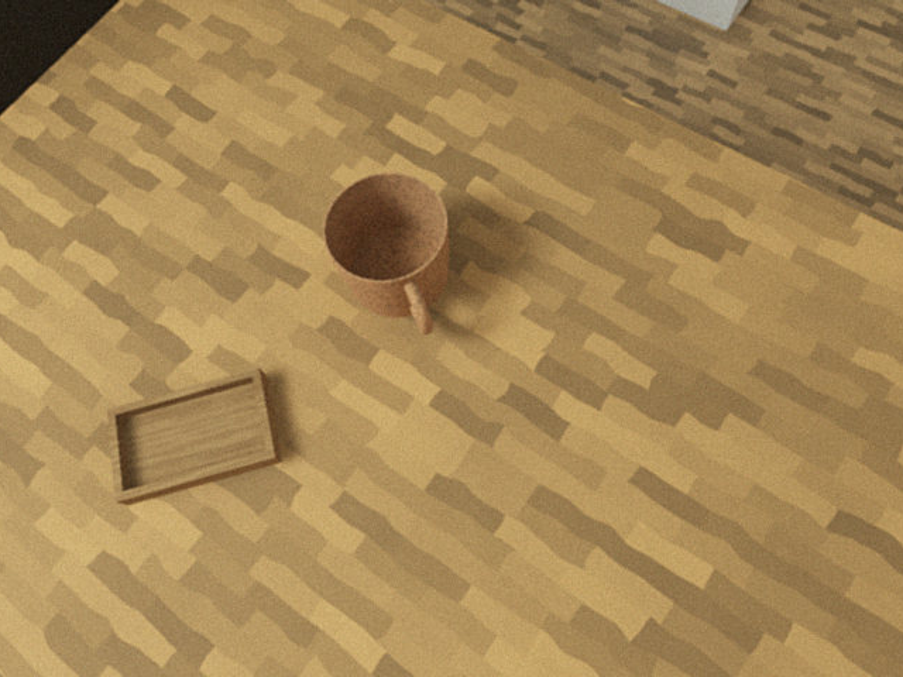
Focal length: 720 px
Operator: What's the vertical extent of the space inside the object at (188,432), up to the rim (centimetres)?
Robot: 1.3 cm
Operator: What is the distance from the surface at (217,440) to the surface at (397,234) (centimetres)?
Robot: 22.2 cm
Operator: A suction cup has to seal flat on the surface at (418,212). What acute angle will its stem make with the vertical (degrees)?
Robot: 86°
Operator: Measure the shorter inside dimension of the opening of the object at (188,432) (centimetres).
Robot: 6.2 cm
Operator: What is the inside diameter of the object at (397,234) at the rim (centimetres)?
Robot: 9.0 cm
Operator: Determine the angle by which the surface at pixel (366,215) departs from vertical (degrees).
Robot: 4°
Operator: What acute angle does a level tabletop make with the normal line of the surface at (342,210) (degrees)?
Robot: 2°
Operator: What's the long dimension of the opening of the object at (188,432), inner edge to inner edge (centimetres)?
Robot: 11.1 cm
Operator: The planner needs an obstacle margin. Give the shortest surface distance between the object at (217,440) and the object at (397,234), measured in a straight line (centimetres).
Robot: 9.4 cm
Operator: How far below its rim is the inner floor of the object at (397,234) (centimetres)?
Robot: 7.4 cm
